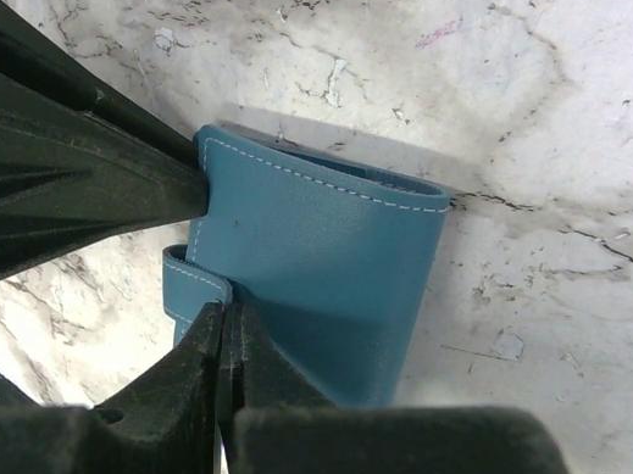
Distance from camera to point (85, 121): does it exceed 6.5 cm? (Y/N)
Y
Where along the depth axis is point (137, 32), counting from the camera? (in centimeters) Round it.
Around 16 cm
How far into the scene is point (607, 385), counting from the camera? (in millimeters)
Around 129 mm
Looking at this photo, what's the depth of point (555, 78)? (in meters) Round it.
Around 0.11 m
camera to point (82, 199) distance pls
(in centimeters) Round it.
Around 14 cm
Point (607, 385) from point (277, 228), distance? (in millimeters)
Around 86 mm
